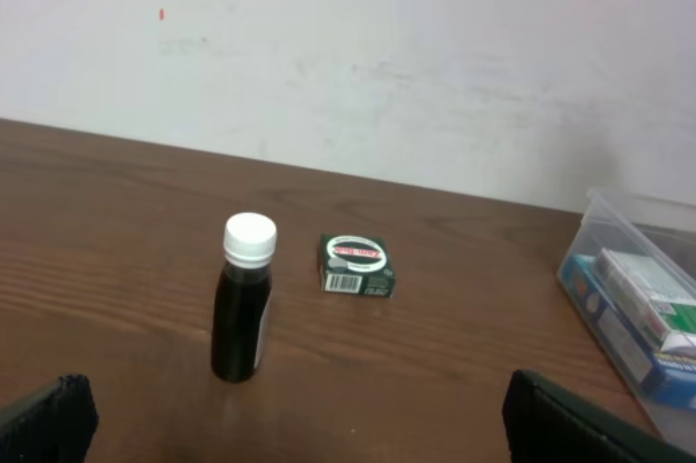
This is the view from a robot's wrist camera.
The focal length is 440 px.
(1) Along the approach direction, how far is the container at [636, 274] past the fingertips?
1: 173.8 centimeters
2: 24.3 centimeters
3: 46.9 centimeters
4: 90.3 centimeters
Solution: 2
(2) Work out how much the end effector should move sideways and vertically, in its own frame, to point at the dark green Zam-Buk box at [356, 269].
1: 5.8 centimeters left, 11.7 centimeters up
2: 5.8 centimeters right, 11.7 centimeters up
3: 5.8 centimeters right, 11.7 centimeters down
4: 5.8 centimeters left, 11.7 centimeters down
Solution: 3
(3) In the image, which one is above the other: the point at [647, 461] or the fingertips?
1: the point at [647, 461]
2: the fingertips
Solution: 2
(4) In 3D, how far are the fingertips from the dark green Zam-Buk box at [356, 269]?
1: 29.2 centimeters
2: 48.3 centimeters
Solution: 1
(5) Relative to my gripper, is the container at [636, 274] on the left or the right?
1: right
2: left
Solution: 1
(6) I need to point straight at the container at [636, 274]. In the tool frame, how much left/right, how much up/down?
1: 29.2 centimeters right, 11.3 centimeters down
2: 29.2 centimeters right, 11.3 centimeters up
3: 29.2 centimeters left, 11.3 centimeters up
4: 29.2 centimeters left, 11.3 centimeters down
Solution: 1
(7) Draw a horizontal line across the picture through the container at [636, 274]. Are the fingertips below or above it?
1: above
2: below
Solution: 2
